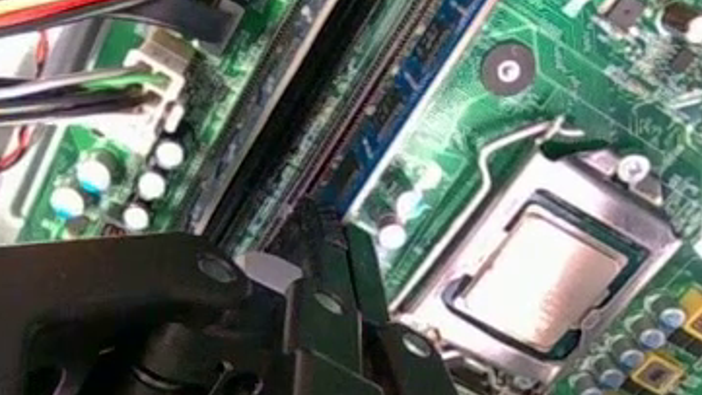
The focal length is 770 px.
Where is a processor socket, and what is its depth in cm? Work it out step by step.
Position in the image: (531, 275)
Edges: (453, 356), (619, 184)
Span in the image = √((619 − 453)² + (356 − 184)²) = 239 px
Real span ≈ 5.8 cm
Distance from the camera = focal length × real span / span in the image = 770 × 5.8 / 239 = 18.7 cm
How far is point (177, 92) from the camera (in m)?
0.153
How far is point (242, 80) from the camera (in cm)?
16.8
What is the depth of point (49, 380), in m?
0.100
